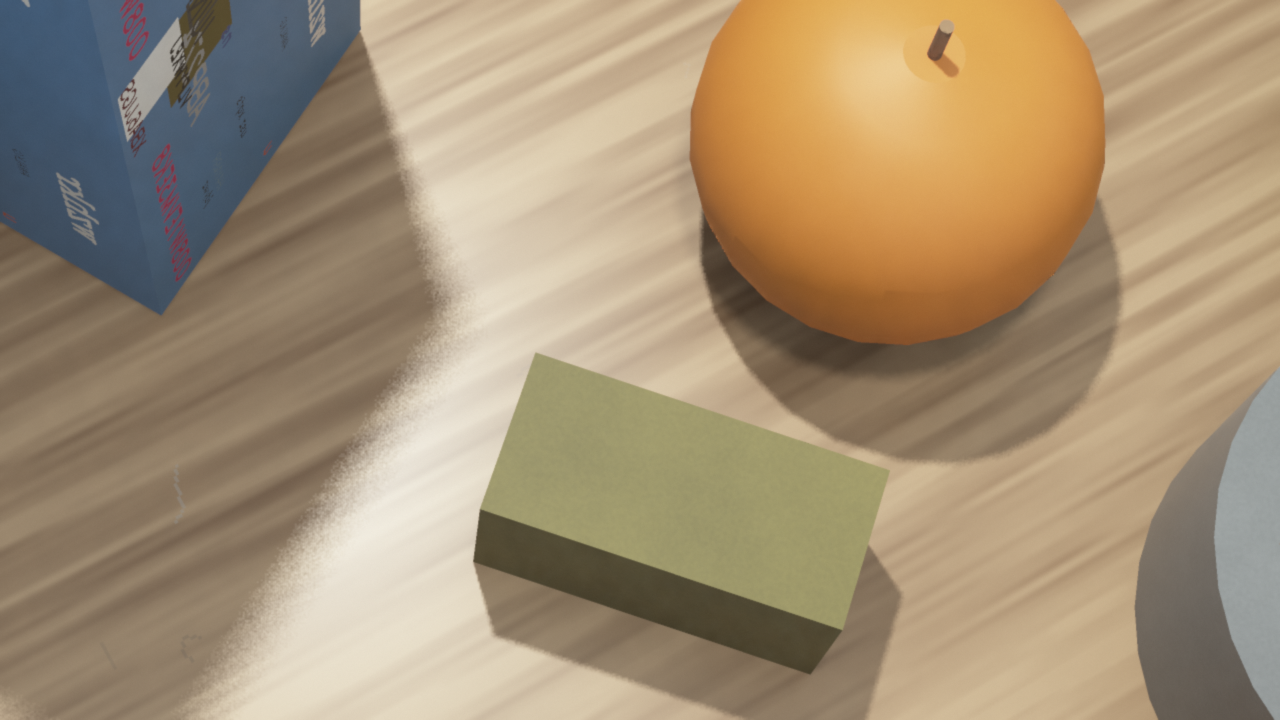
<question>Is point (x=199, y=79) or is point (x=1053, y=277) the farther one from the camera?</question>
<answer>Of point (x=199, y=79) and point (x=1053, y=277), the camera is farther from point (x=1053, y=277).</answer>
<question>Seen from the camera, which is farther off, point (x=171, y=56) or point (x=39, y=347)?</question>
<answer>Looking at point (x=171, y=56) and point (x=39, y=347), the one further back is point (x=39, y=347).</answer>
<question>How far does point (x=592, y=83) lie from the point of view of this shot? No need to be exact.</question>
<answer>From the lens, point (x=592, y=83) is about 20 inches away.</answer>
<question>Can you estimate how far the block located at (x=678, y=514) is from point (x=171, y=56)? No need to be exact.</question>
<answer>The segment joining point (x=171, y=56) and the block located at (x=678, y=514) has a length of 4 inches.</answer>
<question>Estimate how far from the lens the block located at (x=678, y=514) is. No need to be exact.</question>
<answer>Seen from the camera, the block located at (x=678, y=514) lies at a depth of 17 inches.</answer>
